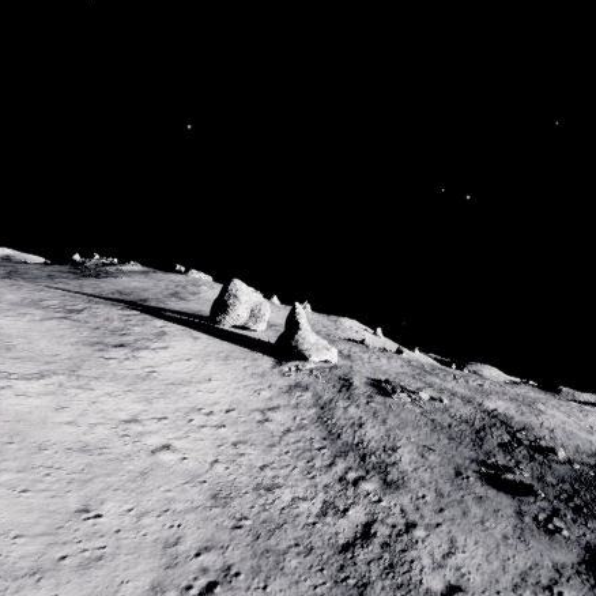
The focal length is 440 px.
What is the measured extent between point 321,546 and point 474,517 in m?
10.7

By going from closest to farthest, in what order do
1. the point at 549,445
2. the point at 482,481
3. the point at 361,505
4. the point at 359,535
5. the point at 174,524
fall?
1. the point at 174,524
2. the point at 359,535
3. the point at 361,505
4. the point at 482,481
5. the point at 549,445

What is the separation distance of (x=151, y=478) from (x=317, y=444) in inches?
511

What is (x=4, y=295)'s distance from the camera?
39.3 metres

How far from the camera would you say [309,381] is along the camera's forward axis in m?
41.0

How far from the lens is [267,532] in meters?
17.9

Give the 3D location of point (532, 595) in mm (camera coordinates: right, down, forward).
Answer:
(9947, 12711, 17836)

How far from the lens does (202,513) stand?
17779 millimetres

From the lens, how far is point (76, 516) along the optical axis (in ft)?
47.7

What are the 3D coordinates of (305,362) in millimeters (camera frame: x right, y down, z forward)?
(677, 7017, 45100)

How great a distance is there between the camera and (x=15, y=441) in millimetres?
17789

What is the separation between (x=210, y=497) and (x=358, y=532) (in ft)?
24.1

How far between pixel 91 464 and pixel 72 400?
21.7ft

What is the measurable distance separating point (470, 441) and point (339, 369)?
1589cm

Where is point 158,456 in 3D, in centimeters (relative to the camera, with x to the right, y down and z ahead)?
(-728, 833, 2143)

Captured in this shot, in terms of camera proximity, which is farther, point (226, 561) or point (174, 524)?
point (174, 524)

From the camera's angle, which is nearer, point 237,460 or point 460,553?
point 460,553

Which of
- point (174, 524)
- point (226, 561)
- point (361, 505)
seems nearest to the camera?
point (226, 561)

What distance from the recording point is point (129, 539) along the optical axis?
47.2 ft

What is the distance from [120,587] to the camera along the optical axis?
11.9m

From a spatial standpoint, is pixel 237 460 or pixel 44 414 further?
pixel 237 460

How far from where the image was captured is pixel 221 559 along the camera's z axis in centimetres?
1495

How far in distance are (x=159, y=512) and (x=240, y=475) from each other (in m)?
6.20
